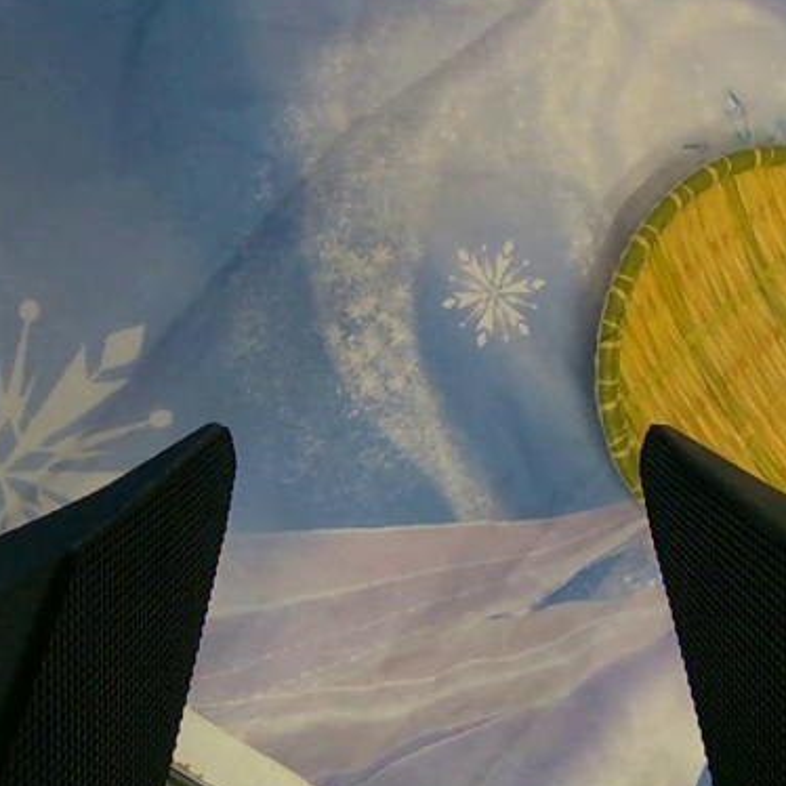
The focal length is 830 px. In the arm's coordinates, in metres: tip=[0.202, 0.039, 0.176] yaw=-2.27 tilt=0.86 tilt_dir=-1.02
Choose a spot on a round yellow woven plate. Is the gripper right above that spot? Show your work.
Round yellow woven plate: pixel (768, 309)
Going straight down, the gripper lands at: (287, 365)
Gap right in the image ≈ 0.210 m
Gap up in the image ≈ 0.017 m
Image right, in the arm's axes = (cos(yaw), sin(yaw)) = (cos(-2.27), sin(-2.27)) = (-0.644, -0.765)
Image up, in the arm's axes = (-sin(yaw), cos(yaw)) = (0.765, -0.644)
Move = gap right × image right + gap up × image up = 0.210 × (-0.644, -0.765) + 0.017 × (0.765, -0.644) = (-0.122, -0.172) m
Goal = tip + move = (0.202, 0.039) + (-0.122, -0.172) = (0.080, -0.133) m
Length of the move = √((-0.122)² + (-0.172)²) = 0.211 m
Lined up (within 0.02 m)? 0.211 ≥ 0.02, so no
